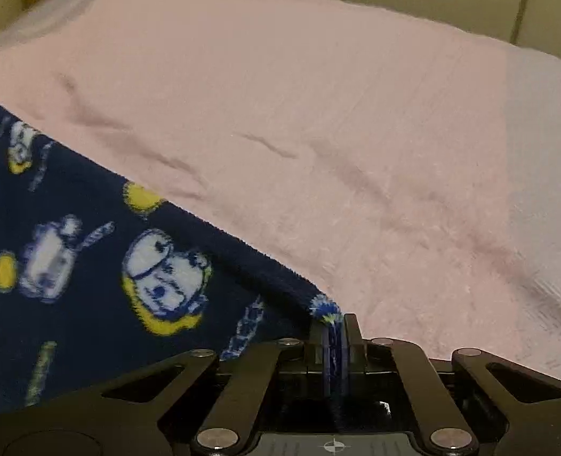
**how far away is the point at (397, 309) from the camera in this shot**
About 20.1 centimetres.

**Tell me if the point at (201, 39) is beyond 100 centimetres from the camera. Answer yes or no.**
No.

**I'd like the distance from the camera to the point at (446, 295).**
About 20.6 centimetres.

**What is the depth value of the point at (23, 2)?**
About 131.3 centimetres.

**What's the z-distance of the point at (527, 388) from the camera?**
About 6.7 centimetres.

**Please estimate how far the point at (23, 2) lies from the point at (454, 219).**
About 201.1 centimetres.

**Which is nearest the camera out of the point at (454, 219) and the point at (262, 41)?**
The point at (454, 219).

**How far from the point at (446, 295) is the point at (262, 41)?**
About 40.7 centimetres.

